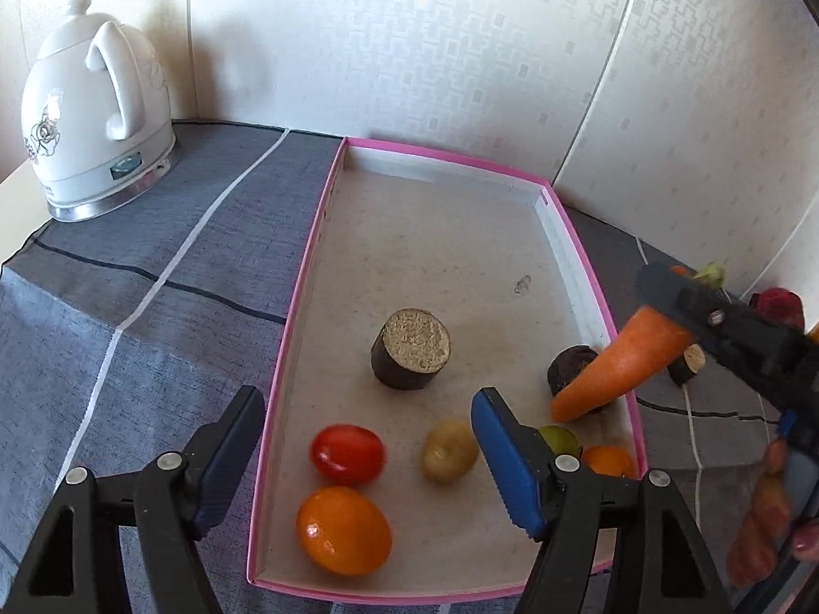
If this photo were flipped left-to-right, on which side would the white kettle appear, left or right?
right

Which way should I slide the picture under the crop box to centre the carrot, left or right?
left

If a vertical line is drawn on the image halfway between the white kettle and the orange fruit at pixel column 343, row 530, is the orange fruit at pixel column 343, row 530 to its left or right?
right

To make the red tomato at pixel column 347, row 453 bump the carrot by a sideways shove, should the shove go leftward or rightward, as the camera sees it?
rightward

